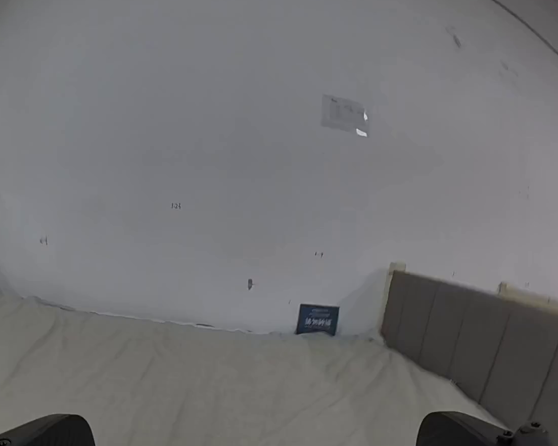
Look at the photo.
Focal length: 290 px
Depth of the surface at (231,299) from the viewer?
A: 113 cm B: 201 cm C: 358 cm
A
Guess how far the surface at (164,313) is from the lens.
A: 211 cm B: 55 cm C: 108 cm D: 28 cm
C
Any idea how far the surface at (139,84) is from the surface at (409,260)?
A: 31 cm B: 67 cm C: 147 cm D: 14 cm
C
